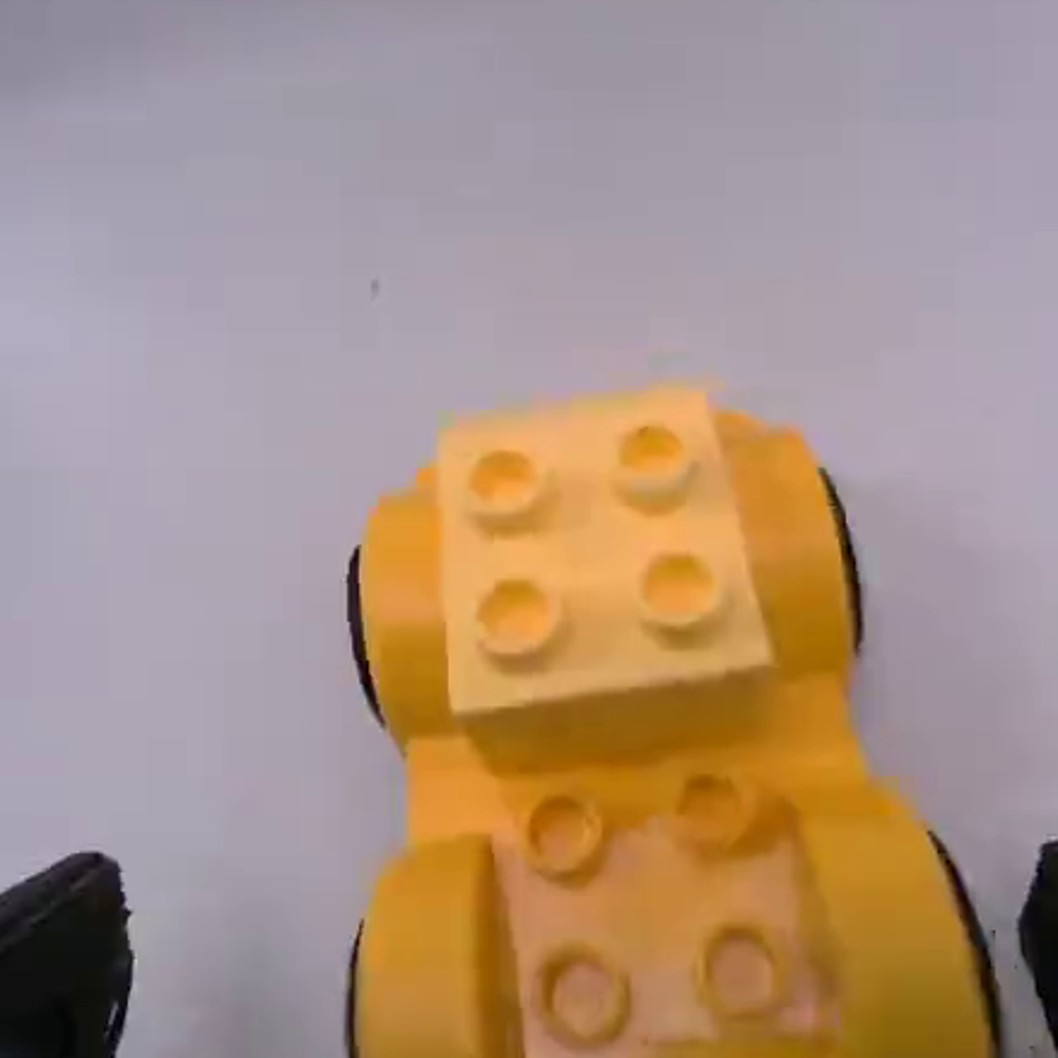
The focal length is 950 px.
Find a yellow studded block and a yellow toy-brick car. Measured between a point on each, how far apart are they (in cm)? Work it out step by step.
Yellow studded block: pixel (596, 555), depth ≈ 9.8 cm
Yellow toy-brick car: pixel (659, 907), depth ≈ 9.4 cm
Offset across the image ≈ 3.6 cm
Depth offset = 9.8 - 9.4 = 0.4 cm
Distance = sqrt(offset across the image^2 + depth offset^2) = sqrt(3.6^2 + 0.4^2) = 3.6 cm
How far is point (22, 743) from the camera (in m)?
0.14
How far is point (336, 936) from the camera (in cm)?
11.9
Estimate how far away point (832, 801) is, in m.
0.10
